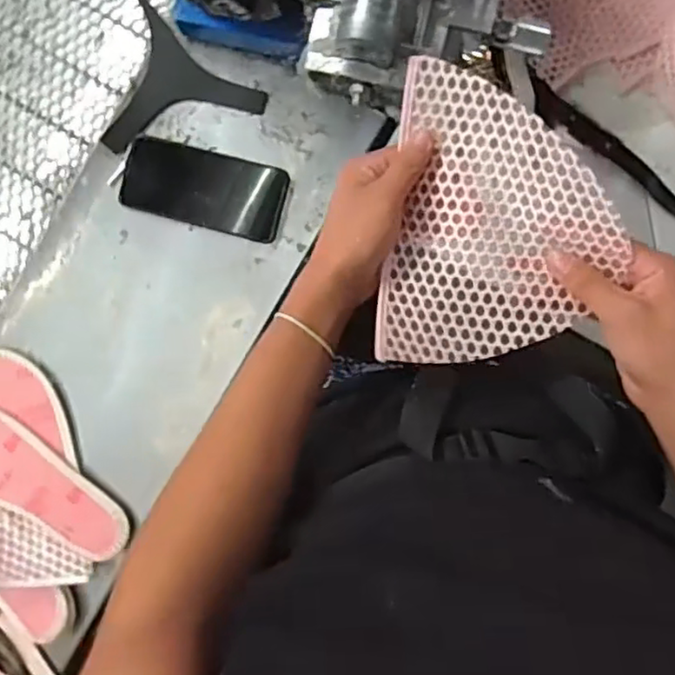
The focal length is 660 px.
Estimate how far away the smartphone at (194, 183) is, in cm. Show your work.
Edge pixels: (123, 168), (283, 209)
Actual size across the view ≈ 17.2 cm
Apparent size = √((283 - 123)² + (209 - 168)²) = 165 px
Depth = focal length · actual size / apparent size = 660 · 17.2 / 165 = 68.8 cm
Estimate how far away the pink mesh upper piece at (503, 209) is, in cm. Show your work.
Edge pixels: (437, 57), (437, 364)
Actual size across the view ≈ 20.6 cm
Apparent size = 364 - 57 = 307 px
Depth = focal length · actual size / apparent size = 660 · 20.6 / 307 = 44.3 cm
